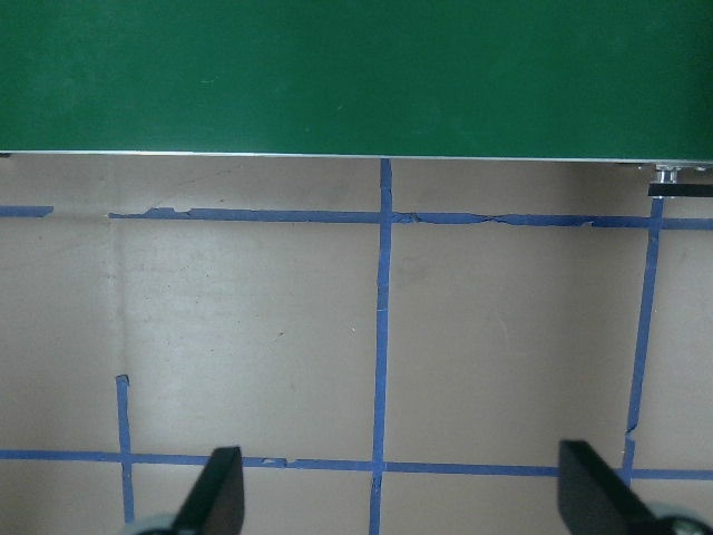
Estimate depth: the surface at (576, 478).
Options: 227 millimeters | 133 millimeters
133 millimeters
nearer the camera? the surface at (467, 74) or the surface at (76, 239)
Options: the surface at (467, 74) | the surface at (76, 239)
the surface at (467, 74)
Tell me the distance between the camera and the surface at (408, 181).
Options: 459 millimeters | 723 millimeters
459 millimeters
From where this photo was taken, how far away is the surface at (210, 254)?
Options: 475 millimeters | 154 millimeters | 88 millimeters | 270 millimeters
475 millimeters
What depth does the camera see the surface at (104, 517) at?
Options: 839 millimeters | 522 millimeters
522 millimeters
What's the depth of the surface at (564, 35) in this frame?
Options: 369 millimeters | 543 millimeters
369 millimeters
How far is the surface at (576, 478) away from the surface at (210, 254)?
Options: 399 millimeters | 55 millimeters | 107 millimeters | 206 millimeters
399 millimeters
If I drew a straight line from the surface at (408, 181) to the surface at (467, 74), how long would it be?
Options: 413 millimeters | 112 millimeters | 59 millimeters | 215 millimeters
112 millimeters
